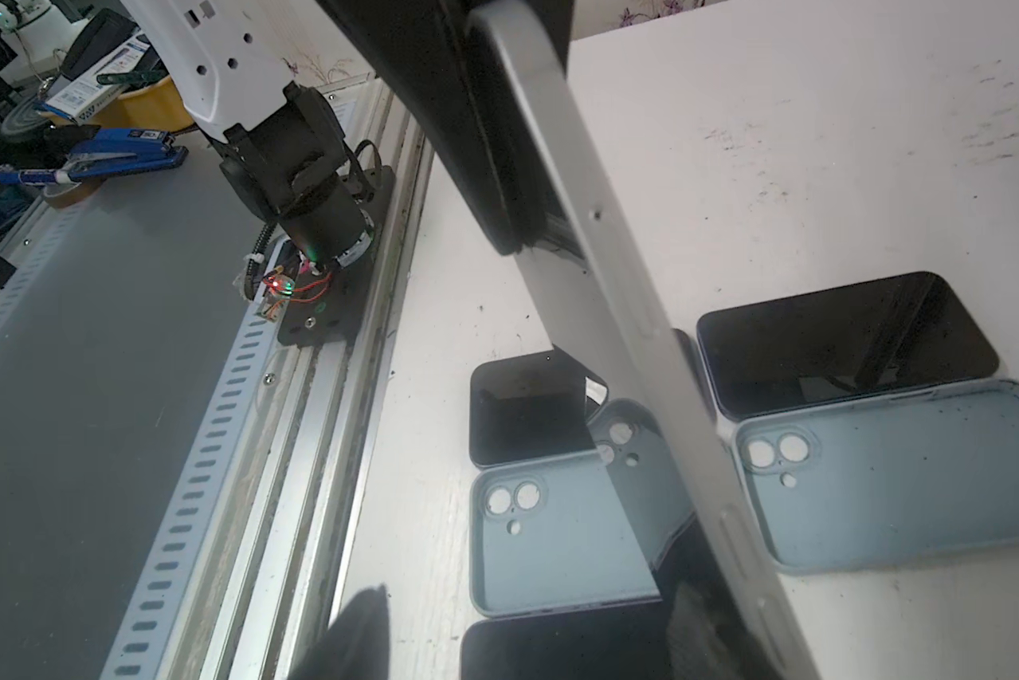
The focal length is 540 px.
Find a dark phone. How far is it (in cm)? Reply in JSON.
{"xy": [891, 334], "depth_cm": 31.1}
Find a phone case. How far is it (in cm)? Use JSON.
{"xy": [886, 480], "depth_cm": 27.1}
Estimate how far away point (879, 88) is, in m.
0.44
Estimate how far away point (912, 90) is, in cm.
42.9
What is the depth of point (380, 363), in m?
0.41
